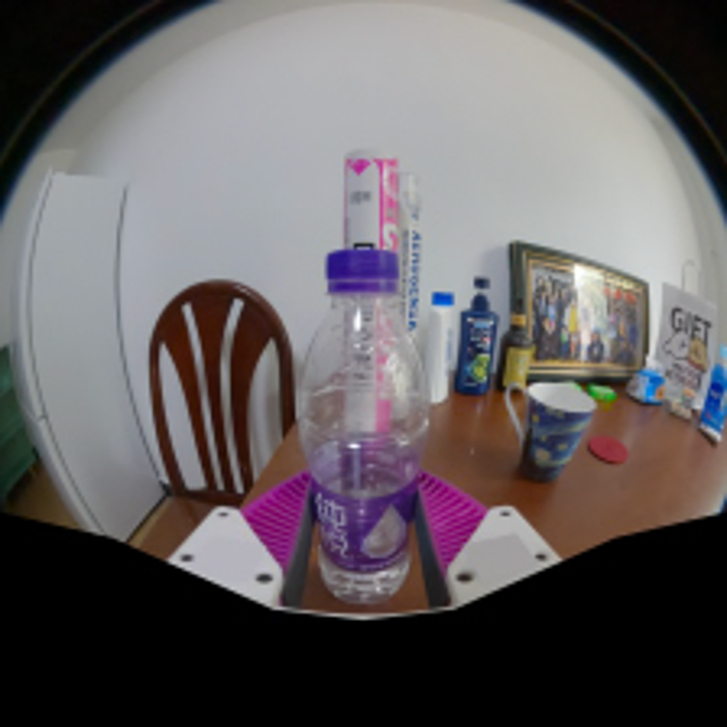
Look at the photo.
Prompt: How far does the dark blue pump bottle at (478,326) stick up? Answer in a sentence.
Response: It stands 18.0 cm high.

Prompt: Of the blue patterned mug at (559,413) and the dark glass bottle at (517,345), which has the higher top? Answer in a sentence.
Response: The dark glass bottle is taller.

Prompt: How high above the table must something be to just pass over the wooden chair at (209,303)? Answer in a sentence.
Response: Its top is 21.5 cm up.

